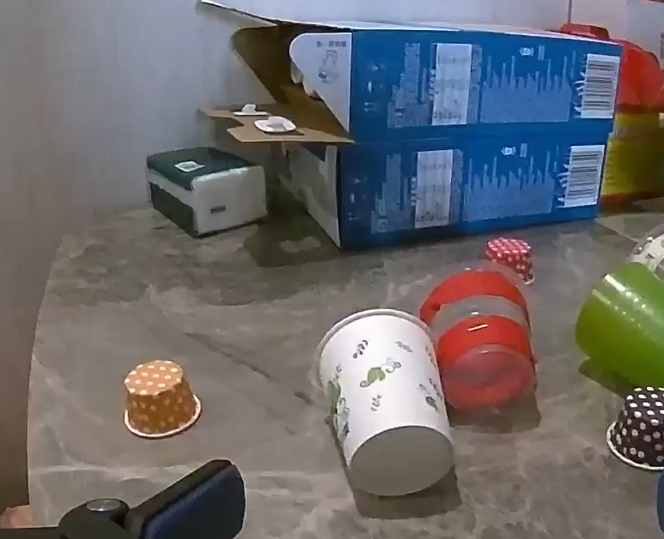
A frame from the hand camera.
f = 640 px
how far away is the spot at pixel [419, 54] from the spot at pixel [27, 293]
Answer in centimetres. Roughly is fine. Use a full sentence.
distance from the spot at pixel [27, 293] to the spot at pixel [419, 54] is roughly 54 cm

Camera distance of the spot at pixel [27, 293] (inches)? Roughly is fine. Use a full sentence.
In camera coordinates, the spot at pixel [27, 293] has a depth of 29 in.

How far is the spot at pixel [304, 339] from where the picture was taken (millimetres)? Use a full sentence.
Along the camera's viewing axis, the spot at pixel [304, 339] is 454 mm out.

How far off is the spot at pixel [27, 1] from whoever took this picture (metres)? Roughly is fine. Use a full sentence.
The camera is separated from the spot at pixel [27, 1] by 0.62 m.

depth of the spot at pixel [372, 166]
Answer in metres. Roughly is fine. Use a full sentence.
The spot at pixel [372, 166] lies at roughly 0.57 m from the camera.

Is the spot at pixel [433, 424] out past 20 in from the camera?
no

